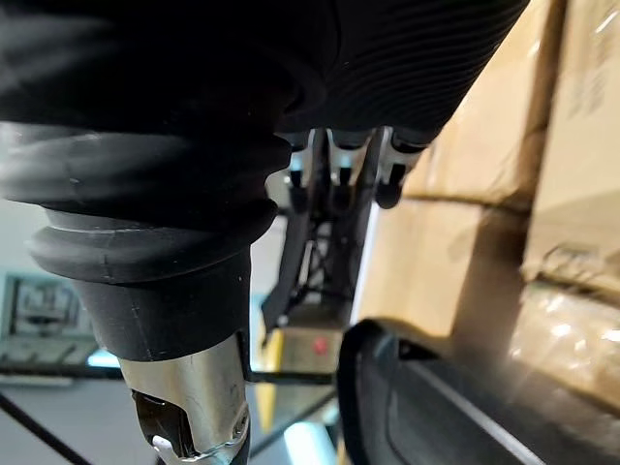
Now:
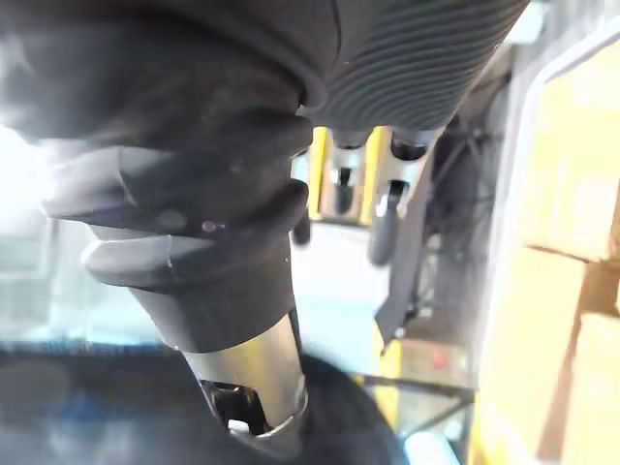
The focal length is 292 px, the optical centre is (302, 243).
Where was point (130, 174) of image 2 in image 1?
moved
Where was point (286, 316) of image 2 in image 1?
on the gripper
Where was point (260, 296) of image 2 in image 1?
on the gripper
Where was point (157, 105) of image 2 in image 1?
on the gripper
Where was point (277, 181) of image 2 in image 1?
on the gripper
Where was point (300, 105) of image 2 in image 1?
on the gripper
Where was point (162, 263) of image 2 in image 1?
moved
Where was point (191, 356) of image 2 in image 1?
on the gripper
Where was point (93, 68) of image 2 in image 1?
on the gripper
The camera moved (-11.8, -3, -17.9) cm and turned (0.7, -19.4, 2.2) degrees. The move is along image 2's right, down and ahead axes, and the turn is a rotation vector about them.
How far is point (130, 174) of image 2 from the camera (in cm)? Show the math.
Match in image 1: it moved, so can't triangulate
Depth: about 5.1 cm
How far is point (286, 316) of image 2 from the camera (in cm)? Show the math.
Match in image 1: it moves with the camera, so can't triangulate
Depth: about 9.5 cm
